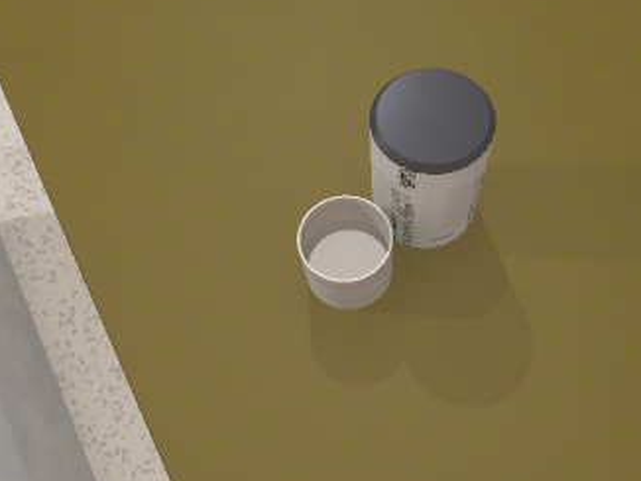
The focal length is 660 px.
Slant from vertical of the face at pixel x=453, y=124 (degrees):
90
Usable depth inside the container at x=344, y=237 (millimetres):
48
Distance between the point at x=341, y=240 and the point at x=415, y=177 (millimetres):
107
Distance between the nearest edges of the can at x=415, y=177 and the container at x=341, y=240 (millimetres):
7
